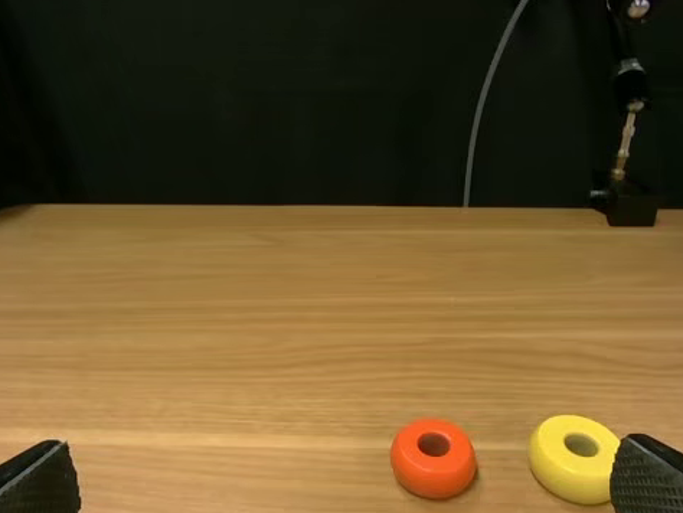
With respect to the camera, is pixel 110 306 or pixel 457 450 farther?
pixel 110 306

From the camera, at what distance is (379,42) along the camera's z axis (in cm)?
62.5

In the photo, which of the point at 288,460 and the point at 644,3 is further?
the point at 644,3

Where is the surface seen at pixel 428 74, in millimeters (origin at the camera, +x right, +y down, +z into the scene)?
(98, -205, 640)

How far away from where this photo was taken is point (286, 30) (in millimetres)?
620

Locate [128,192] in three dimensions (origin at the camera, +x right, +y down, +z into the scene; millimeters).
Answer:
(-264, -80, 698)

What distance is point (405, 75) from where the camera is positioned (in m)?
0.640

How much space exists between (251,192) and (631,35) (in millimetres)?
480

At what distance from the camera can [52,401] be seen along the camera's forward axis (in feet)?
1.131

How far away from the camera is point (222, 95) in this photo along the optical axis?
64.9cm

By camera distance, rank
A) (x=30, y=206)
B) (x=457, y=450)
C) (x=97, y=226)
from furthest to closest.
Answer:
(x=30, y=206) → (x=97, y=226) → (x=457, y=450)

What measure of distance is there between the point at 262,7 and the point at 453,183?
0.297m

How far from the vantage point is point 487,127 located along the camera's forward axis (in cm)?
66.6

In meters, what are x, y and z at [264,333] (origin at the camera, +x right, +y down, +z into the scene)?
(-0.056, 0.056, 0.411)

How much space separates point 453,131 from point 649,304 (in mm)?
312

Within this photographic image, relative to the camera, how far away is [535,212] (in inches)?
24.14

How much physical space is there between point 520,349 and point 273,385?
0.173 metres

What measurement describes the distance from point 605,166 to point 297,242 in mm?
400

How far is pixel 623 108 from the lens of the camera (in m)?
0.574

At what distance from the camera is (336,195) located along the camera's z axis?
27.61 inches

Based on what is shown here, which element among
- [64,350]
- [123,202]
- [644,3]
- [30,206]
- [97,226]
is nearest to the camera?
[64,350]

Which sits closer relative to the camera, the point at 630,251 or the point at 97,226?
the point at 630,251

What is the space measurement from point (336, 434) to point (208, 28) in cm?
48.2
